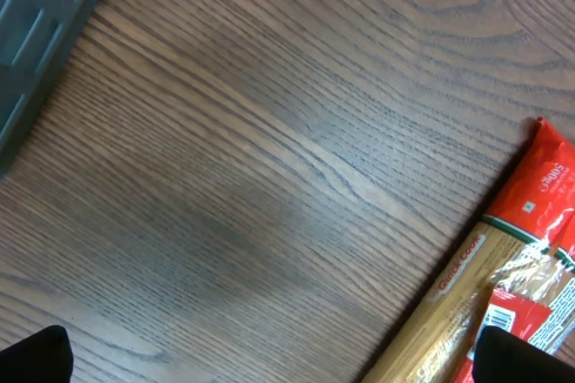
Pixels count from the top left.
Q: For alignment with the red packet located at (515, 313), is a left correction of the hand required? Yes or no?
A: no
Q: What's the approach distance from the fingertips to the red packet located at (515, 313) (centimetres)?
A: 9.1 centimetres
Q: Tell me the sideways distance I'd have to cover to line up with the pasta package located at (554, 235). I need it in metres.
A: 0.159 metres right
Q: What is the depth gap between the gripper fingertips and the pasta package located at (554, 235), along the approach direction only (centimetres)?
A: 11.2 centimetres
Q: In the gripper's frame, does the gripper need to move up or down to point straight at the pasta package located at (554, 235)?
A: down
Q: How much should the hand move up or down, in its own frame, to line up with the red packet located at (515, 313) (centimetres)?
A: 6.8 centimetres down
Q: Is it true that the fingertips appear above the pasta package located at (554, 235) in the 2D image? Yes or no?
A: no
